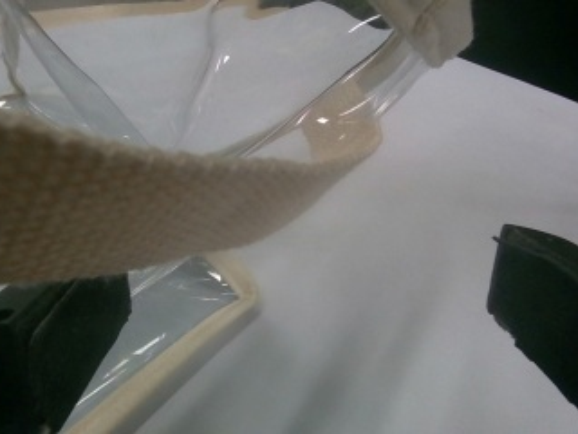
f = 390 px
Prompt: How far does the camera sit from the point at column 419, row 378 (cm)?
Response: About 17.7 cm.

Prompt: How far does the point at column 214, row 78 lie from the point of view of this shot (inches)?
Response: It's about 14.0 in away.

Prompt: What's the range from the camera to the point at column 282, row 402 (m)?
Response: Estimated at 0.155 m.

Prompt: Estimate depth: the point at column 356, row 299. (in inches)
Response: It's roughly 7.9 in from the lens.

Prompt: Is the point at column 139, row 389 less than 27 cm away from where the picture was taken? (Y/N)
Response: Y

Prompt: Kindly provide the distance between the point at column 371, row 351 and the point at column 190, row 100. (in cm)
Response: That's roughly 24.1 cm.

